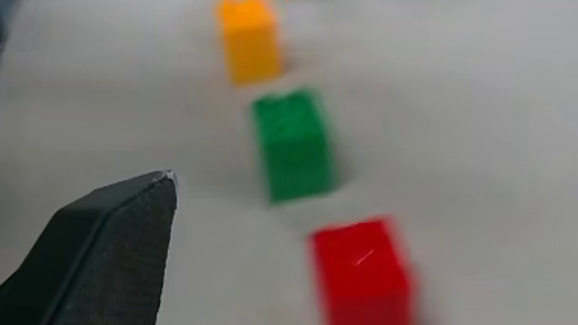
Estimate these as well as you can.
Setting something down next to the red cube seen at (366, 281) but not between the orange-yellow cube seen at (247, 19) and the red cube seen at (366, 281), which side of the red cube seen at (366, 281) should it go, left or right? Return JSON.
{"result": "right"}
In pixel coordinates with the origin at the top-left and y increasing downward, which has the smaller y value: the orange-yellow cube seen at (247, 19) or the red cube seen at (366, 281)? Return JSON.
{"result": "the orange-yellow cube"}
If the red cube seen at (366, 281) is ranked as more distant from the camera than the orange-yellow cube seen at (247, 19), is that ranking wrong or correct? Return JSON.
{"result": "wrong"}
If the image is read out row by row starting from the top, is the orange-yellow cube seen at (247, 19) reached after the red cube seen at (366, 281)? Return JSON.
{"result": "no"}
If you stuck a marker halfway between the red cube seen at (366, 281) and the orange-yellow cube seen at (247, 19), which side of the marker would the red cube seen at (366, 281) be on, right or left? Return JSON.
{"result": "right"}
